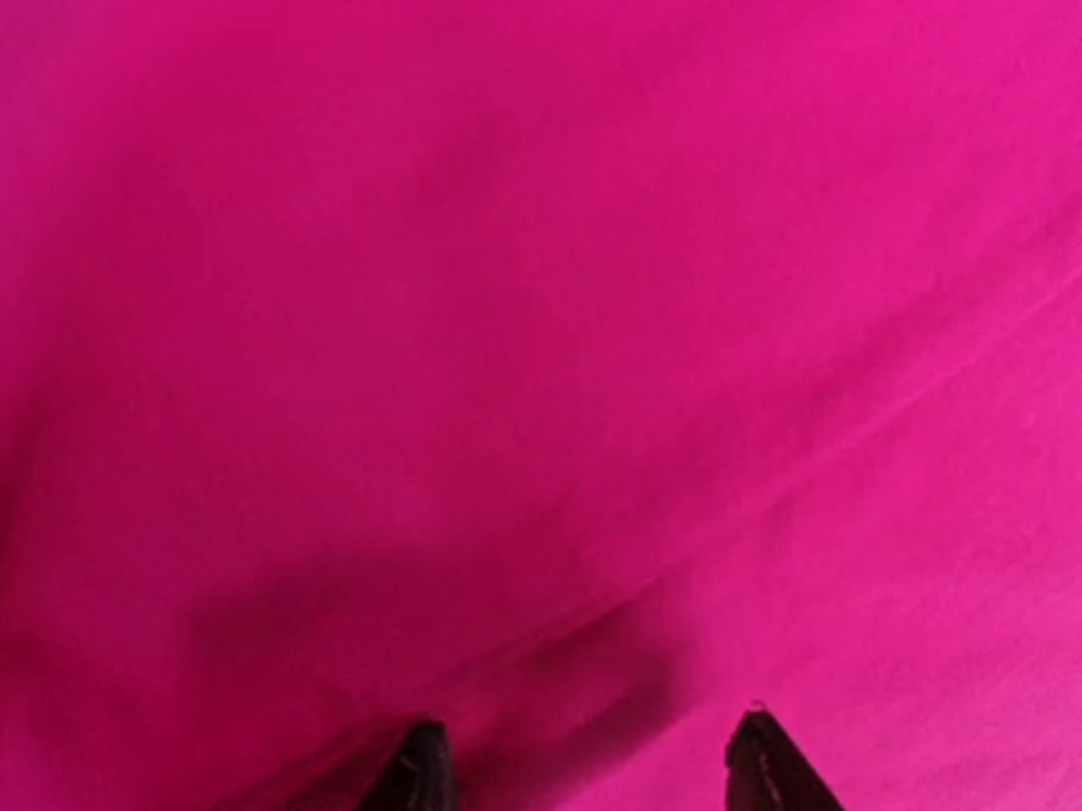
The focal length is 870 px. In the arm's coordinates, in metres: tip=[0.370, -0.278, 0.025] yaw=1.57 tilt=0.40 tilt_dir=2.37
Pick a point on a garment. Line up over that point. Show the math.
Garment: pixel (558, 221)
Going straight down, the gripper lands at: (583, 734)
Offset right in the picture ≈ -0.002 m
Offset up in the picture ≈ 0.062 m
Picture right, in the arm's axes = (cos(yaw), sin(yaw)) = (cos(1.57), sin(1.57)) = (0.001, 1.000)
Picture up, in the arm's axes = (-sin(yaw), cos(yaw)) = (-1.000, 0.001)
Move = offset right × picture right + offset up × picture up = -0.002 × (0.001, 1.000) + 0.062 × (-1.000, 0.001) = (-0.062, -0.002) m
Target = tip + move = (0.370, -0.278) + (-0.062, -0.002) = (0.308, -0.280) m
Distance to move = √((-0.062)² + (-0.002)²) = 0.062 m
Lined up before the move (within 0.02 m)? 0.062 ≥ 0.02, so no
